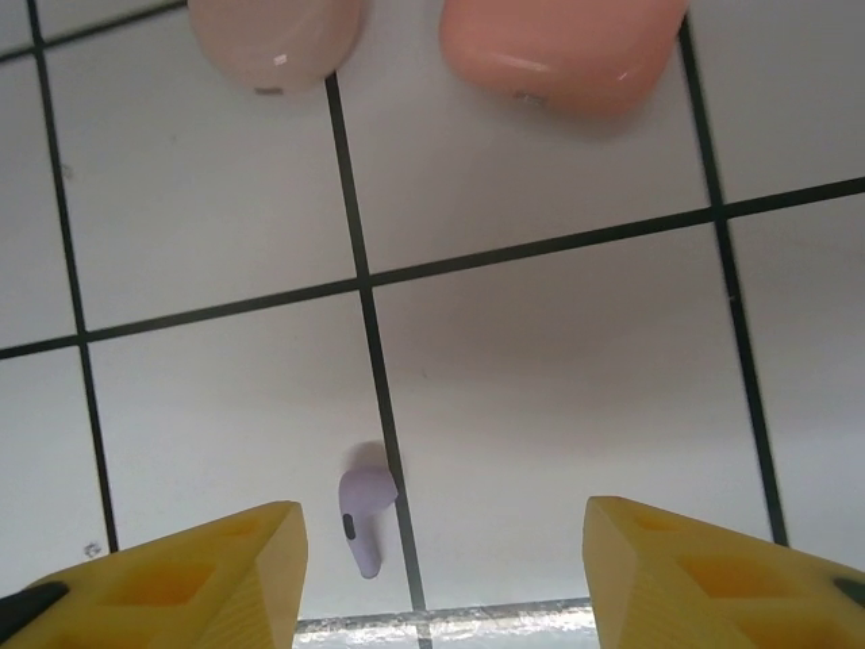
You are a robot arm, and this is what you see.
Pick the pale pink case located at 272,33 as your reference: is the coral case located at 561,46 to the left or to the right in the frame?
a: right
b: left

a

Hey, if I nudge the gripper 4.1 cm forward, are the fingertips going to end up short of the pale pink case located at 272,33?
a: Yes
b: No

a

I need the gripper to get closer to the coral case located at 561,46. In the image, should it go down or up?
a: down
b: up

b

